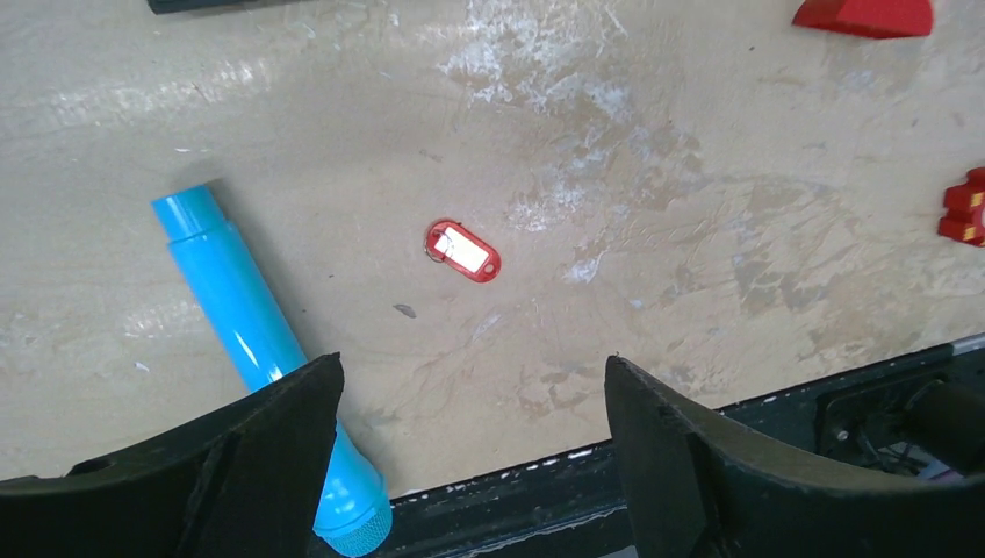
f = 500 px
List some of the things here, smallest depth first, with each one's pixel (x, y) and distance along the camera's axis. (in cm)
1. red key tag: [446, 241], 28.4 cm
2. blue plastic tube: [354, 515], 28.9 cm
3. red plastic part: [491, 266], 29.8 cm

